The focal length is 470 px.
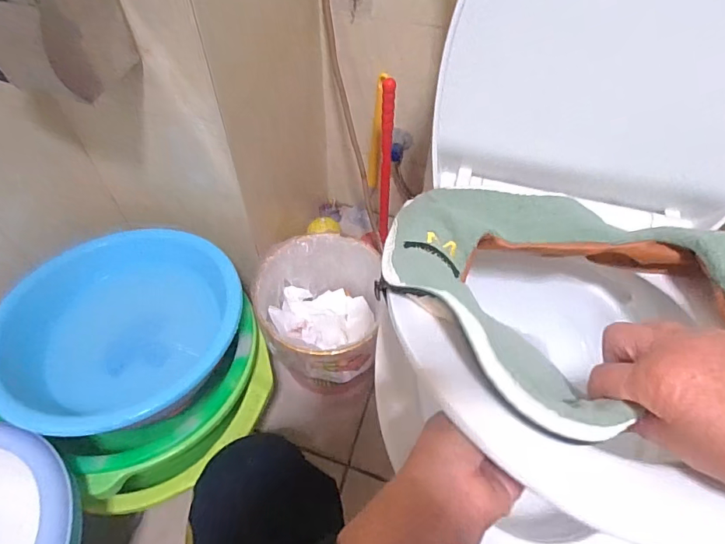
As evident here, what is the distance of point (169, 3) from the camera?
0.472 metres

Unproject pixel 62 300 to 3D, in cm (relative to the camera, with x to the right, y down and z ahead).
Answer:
(-43.6, 4.0, 64.5)

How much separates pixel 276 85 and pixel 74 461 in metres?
0.597

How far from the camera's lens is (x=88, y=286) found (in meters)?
0.670

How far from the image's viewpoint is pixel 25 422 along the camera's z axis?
0.553 m

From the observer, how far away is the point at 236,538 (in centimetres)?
45.6

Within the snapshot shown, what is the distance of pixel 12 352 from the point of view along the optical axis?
0.584m

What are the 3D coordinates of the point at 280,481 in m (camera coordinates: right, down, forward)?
(-0.087, 0.214, 0.488)

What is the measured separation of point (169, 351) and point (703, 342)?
25.30 inches

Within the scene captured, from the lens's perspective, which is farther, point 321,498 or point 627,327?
point 321,498

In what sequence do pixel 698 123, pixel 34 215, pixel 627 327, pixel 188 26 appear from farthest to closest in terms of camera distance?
pixel 34 215, pixel 698 123, pixel 188 26, pixel 627 327

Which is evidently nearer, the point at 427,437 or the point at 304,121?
the point at 427,437

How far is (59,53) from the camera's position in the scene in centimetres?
44.0

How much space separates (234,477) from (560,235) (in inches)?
16.43

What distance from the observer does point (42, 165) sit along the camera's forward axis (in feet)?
2.315

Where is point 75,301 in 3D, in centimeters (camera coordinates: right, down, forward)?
(-42.3, 4.3, 65.6)

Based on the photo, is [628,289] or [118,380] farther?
[118,380]

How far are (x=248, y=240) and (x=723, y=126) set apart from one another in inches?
25.71

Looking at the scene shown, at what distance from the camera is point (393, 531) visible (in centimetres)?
27.8

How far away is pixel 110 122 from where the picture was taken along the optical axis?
26.55 inches

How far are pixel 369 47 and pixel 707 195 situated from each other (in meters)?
0.547

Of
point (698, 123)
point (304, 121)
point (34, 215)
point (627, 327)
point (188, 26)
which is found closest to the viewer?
point (627, 327)

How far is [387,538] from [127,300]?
58.1 centimetres
